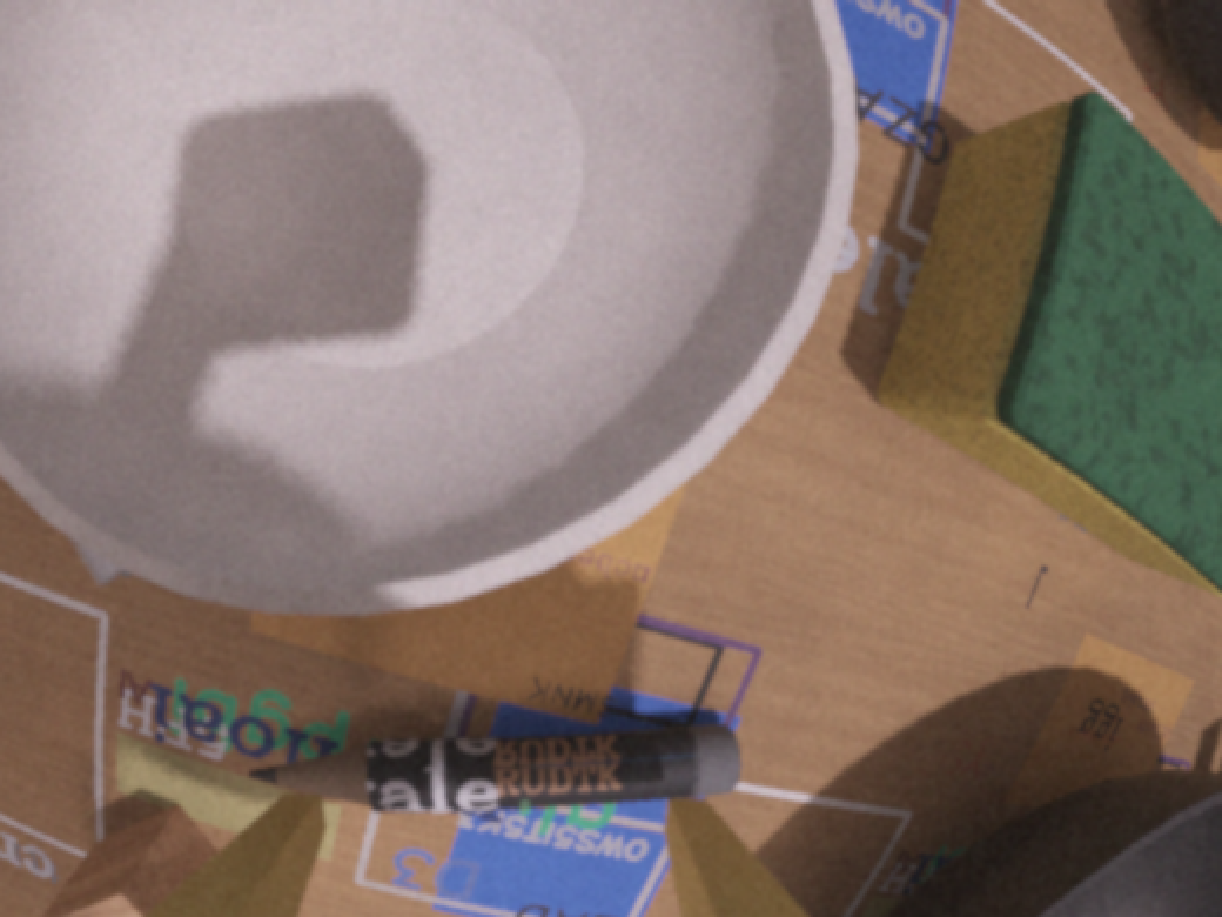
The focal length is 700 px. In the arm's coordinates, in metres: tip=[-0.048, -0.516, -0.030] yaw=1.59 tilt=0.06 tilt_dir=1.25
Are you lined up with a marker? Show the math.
Marker: at (522, 770)
Going straight down, the gripper lands at: (491, 777)
Offset right in the image ≈ 0.006 m
Offset up in the image ≈ 0.001 m
Image right, in the arm's axes = (cos(yaw), sin(yaw)) = (cos(1.59), sin(1.59)) = (-0.019, 1.000)
Image up, in the arm's axes = (-sin(yaw), cos(yaw)) = (-1.000, -0.019)
Move = offset right * image right + offset up * image up = 0.006 * (-0.019, 1.000) + 0.001 * (-1.000, -0.019) = (-0.001, 0.006) m
Goal = tip + move = (-0.048, -0.516) + (-0.001, 0.006) = (-0.049, -0.510) m
Distance to move = sqrt((-0.001)^2 + 0.006^2) = 0.006 m
Lined up (within 0.02 m)? 0.006 < 0.02, so yes
